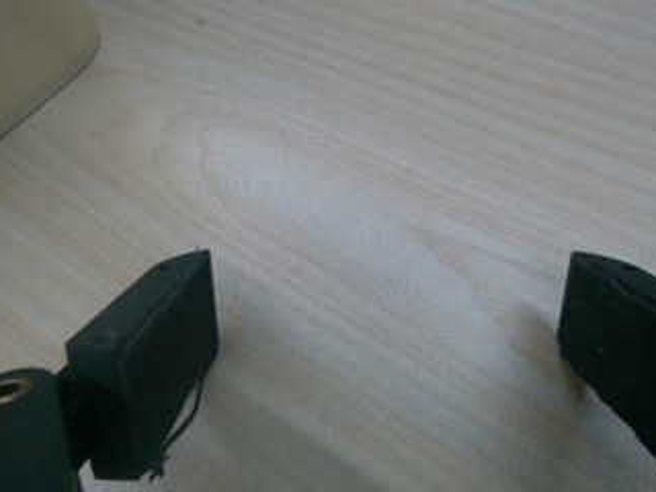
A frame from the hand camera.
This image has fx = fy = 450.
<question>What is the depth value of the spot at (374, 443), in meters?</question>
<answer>~0.106 m</answer>
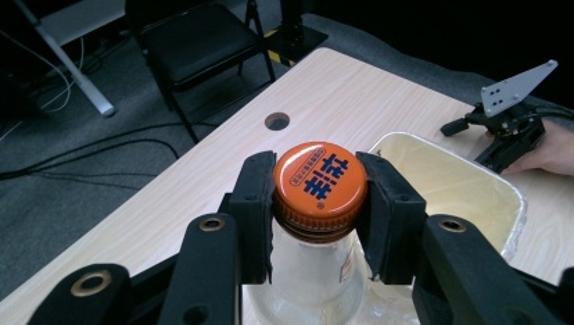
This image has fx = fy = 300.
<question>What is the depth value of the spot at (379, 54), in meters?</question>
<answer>~1.652 m</answer>
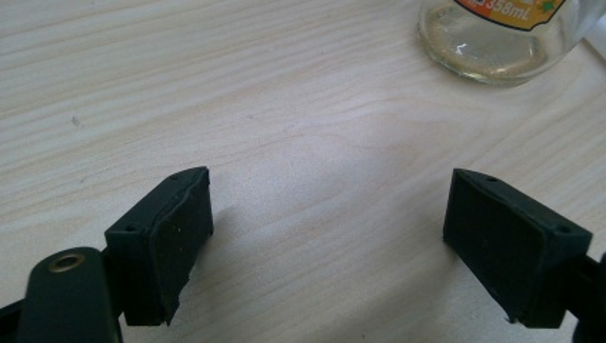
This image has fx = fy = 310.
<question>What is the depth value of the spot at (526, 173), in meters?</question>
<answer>~0.113 m</answer>
